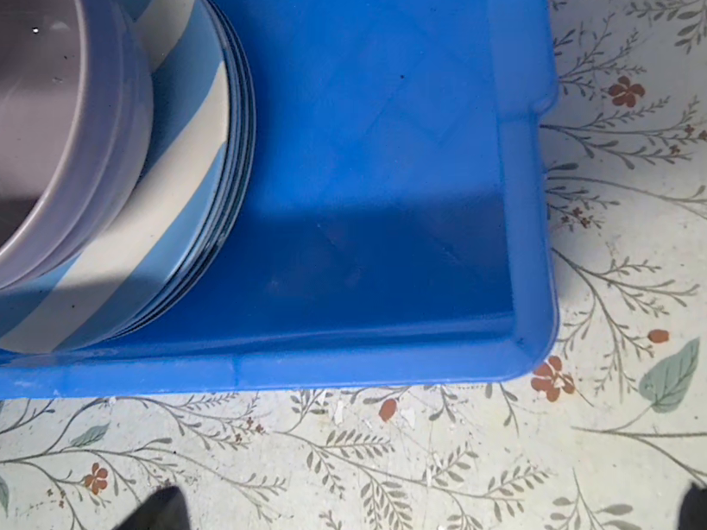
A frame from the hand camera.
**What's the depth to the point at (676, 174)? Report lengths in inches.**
That's 9.3 inches.

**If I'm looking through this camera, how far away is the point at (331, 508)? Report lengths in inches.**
11.8 inches or so.

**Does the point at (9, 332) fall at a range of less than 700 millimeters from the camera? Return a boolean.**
true

